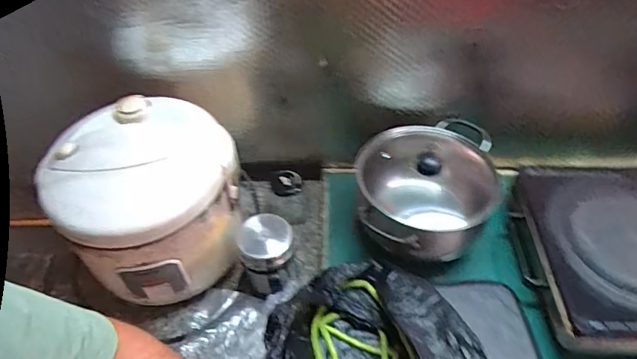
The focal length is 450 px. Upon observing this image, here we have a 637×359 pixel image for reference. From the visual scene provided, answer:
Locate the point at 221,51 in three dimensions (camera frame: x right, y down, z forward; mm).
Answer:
(-157, -206, 729)

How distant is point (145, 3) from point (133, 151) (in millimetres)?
222

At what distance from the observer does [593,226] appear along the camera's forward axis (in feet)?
2.330

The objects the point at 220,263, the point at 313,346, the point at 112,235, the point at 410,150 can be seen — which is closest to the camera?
the point at 112,235

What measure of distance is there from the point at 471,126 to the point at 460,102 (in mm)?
51

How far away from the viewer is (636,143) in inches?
35.28

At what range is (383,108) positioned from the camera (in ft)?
2.748

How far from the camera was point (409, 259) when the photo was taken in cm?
74.7

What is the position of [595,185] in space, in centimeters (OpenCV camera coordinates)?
(46.7, 0.9, 75.9)

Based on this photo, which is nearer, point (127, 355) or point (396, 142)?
point (127, 355)

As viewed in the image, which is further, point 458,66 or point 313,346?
point 458,66

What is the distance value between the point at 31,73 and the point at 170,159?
0.350 metres

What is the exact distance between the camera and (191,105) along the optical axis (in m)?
0.704

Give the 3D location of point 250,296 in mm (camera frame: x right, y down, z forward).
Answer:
(-109, 188, 725)

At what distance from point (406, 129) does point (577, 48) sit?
29.9 cm

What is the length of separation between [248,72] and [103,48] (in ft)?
0.758

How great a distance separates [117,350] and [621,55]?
83.1cm

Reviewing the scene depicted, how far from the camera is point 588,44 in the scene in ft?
2.374

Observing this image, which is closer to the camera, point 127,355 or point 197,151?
point 127,355

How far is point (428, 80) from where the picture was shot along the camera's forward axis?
30.63 inches

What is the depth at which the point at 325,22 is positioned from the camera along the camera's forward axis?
0.707 m

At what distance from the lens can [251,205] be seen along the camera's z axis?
2.953 ft

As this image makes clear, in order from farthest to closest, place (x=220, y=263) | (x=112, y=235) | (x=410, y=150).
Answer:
(x=410, y=150) → (x=220, y=263) → (x=112, y=235)
